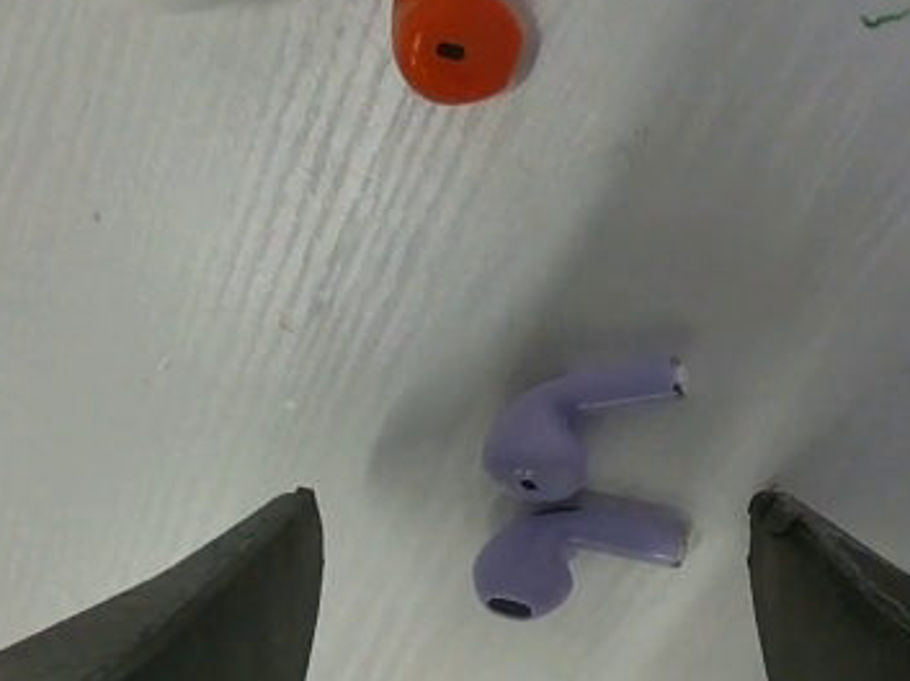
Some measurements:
Question: How far left or right should I steer the arm to line up with the red earbud @ (457, 34)? Round it.
Answer: Close to 1 cm left.

Question: From the tips of the fingers, how far forward along the approach axis is the red earbud @ (457, 34)? Round it.
Answer: Roughly 3 cm ahead of the tips.

Question: How far from the tips of my gripper is the lavender earbud @ (532, 452)? Round it.
Answer: Distance is 1 cm.

